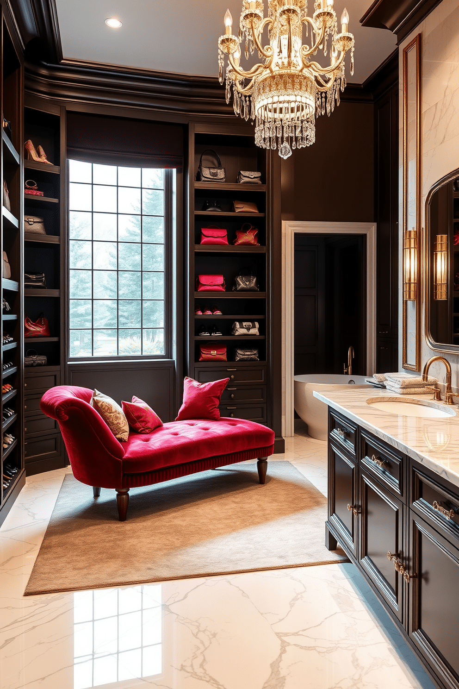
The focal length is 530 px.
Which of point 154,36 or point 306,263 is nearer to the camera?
point 154,36

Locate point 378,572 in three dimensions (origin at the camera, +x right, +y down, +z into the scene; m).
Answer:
(0.63, 0.96, 2.25)

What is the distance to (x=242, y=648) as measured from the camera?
82.0 inches

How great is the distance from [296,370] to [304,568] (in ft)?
14.2

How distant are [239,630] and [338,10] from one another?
13.4 ft

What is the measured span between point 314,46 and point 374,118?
2.97 m

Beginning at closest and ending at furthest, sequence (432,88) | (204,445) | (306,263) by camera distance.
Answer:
(432,88), (204,445), (306,263)

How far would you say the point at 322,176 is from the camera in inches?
213

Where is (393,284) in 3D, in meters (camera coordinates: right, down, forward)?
(1.57, -0.58, 5.09)

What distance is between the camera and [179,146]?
509 cm

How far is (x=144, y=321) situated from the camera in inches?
210

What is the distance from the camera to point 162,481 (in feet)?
11.6

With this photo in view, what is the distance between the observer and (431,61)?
3.11 meters

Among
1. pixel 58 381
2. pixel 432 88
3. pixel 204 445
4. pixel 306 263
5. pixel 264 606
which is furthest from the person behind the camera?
pixel 306 263

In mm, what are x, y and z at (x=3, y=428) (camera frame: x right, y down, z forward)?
(-1487, 554, 3512)

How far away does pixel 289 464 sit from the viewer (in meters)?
4.68

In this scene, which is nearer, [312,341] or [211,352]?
[211,352]

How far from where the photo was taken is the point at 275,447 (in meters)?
5.10

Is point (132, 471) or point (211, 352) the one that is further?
point (211, 352)

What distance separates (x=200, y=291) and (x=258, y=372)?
0.96m

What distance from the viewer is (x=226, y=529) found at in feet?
10.7

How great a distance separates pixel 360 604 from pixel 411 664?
1.41 feet

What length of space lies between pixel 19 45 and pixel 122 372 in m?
2.81
